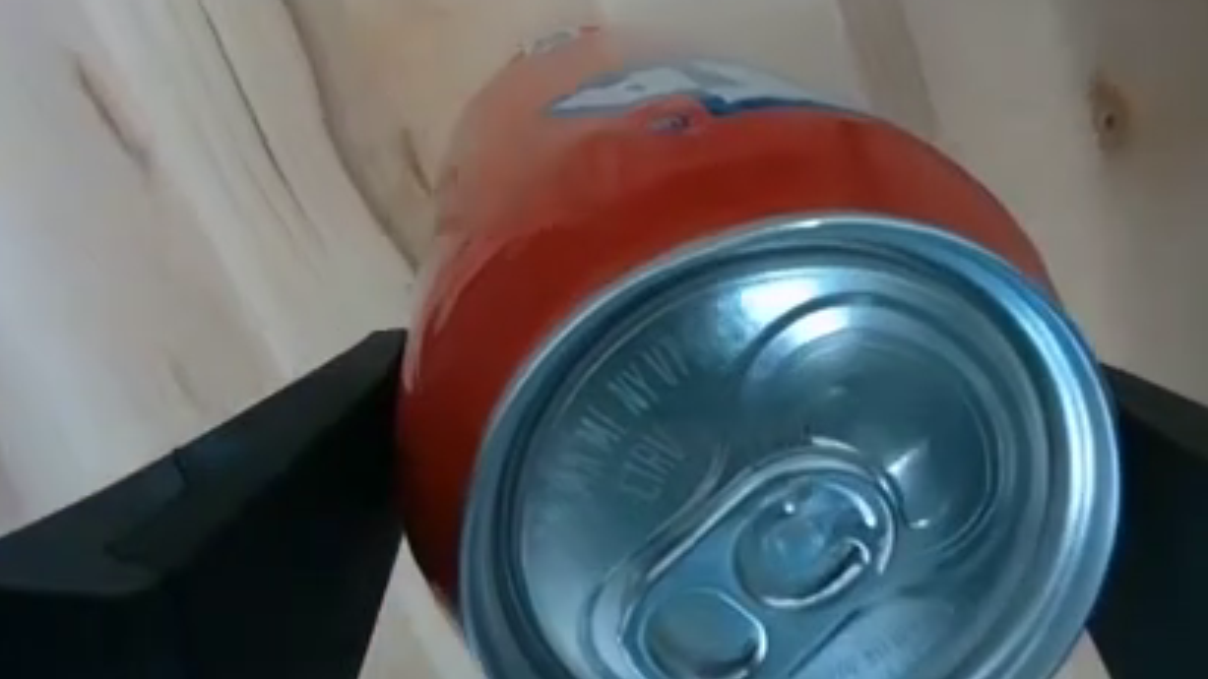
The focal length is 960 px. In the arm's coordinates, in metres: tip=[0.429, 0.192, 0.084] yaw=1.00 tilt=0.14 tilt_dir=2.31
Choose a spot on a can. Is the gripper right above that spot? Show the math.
Can: pixel (763, 476)
Going straight down, the gripper lands at: (719, 375)
Error right in the image ≈ 0.000 m
Error up in the image ≈ 0.004 m
Image right, in the arm's axes = (cos(yaw), sin(yaw)) = (cos(1.00), sin(1.00)) = (0.540, 0.841)
Image up, in the arm's axes = (-sin(yaw), cos(yaw)) = (-0.841, 0.540)
Move = error right × image right + error up × image up = 0.000 × (0.540, 0.841) + 0.004 × (-0.841, 0.540) = (-0.003, 0.002) m
Target = tip + move = (0.429, 0.192) + (-0.003, 0.002) = (0.426, 0.194) m
Length of the move = √((-0.003)² + 0.002²) = 0.004 m
Lined up (within 0.02 m)? 0.004 < 0.02, so yes
